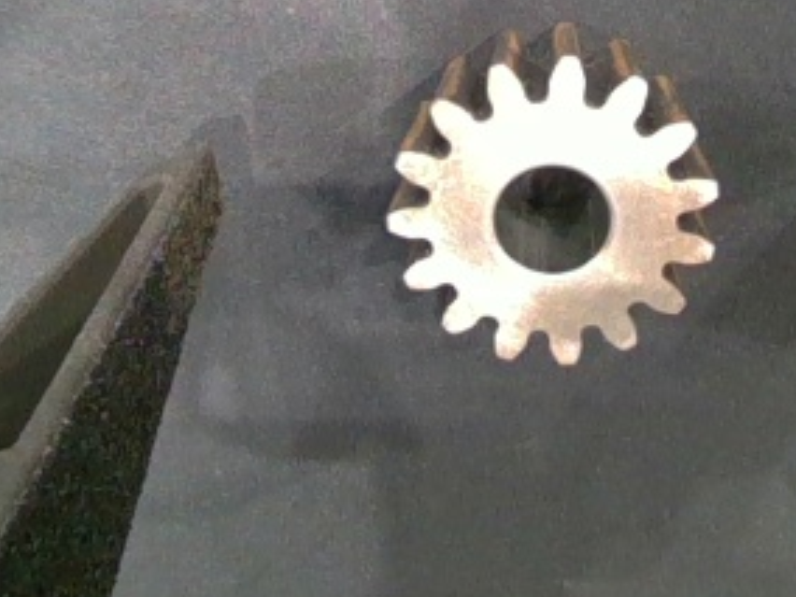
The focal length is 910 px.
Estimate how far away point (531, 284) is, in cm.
11.8
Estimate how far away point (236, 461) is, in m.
0.16
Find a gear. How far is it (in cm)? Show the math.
Pixel: (550, 155)
Opposite edges: (419, 118), (670, 266)
Size in the image = √((670 - 419)² + (266 - 118)²) = 291 px
Physical size ≈ 3.8 cm
Distance = focal length · physical size / size in the image = 910 · 3.8 / 291 = 11.9 cm
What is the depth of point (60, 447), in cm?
7.9
